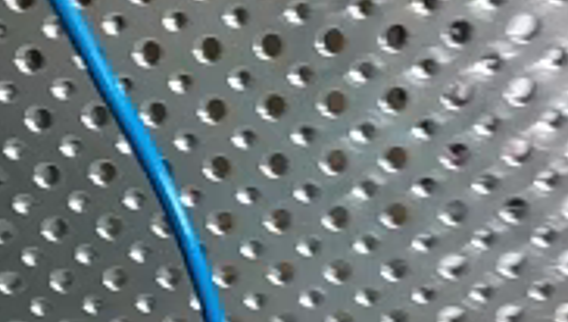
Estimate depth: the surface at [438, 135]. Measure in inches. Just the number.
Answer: 12
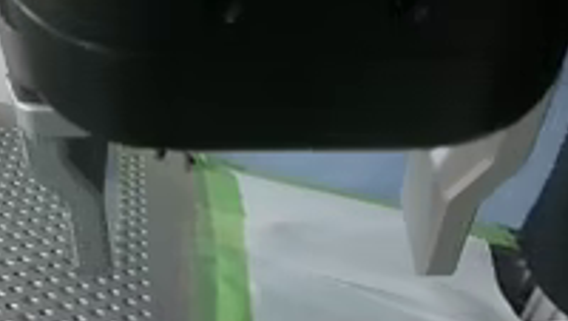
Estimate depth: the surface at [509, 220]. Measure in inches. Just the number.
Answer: 39
